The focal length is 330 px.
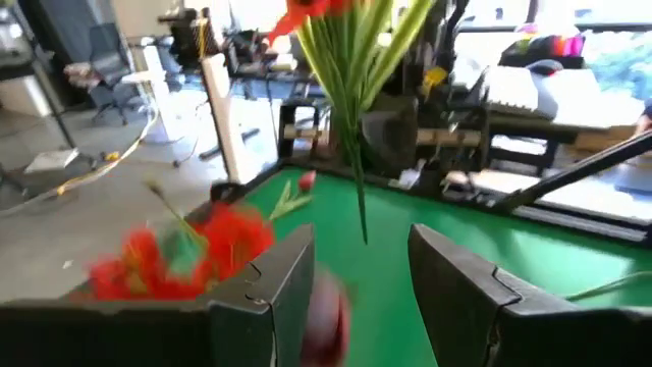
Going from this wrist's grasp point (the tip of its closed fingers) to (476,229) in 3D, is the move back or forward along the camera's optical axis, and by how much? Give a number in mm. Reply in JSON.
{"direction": "forward", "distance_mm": 482}

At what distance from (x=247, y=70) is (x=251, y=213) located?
2.02m

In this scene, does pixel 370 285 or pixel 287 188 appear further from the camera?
pixel 287 188

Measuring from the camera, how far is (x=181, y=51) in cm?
251.0

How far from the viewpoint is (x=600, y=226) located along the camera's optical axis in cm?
55.8

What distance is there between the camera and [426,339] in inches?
16.14

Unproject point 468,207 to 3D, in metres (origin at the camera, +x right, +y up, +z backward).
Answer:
(0.273, -0.041, -0.648)

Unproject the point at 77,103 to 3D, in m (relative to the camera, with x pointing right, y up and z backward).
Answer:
(-3.285, 1.086, -4.265)

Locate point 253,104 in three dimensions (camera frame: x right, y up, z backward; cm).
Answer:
(-96.9, 104.4, -419.2)

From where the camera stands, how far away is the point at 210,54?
2.32 m

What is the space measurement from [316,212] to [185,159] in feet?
9.50

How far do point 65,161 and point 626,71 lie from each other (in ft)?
16.34

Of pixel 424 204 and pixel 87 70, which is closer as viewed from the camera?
pixel 424 204

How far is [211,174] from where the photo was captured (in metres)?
2.90

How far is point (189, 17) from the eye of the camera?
2.24m

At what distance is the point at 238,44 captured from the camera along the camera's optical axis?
257.2 centimetres

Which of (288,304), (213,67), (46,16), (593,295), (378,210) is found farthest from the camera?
(46,16)

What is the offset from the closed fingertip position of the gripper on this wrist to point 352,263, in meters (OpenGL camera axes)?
(0.028, -0.106, -0.429)

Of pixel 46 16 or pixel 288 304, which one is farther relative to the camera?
pixel 46 16

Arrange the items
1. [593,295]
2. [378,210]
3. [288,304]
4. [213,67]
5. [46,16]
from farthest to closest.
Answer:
[46,16] > [213,67] > [378,210] > [593,295] > [288,304]

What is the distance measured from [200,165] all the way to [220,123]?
810mm

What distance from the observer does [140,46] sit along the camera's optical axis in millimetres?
4095

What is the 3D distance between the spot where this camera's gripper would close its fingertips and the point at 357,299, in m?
0.39

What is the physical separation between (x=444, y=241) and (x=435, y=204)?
0.60 m

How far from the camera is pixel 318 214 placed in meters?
0.67

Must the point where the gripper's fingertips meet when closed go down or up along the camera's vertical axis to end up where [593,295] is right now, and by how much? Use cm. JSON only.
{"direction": "down", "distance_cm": 13.2}

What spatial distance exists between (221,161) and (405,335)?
295.0 centimetres
